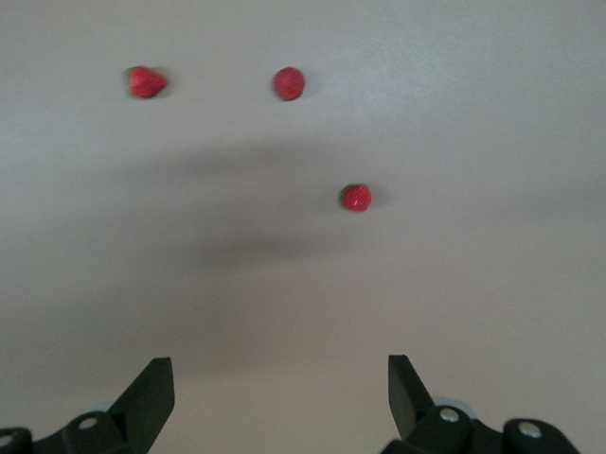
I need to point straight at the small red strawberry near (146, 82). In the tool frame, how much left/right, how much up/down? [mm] Left: 149 millimetres and up: 183 millimetres
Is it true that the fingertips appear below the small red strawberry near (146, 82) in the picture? Yes
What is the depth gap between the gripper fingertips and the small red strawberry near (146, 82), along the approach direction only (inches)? ~9.1 inches
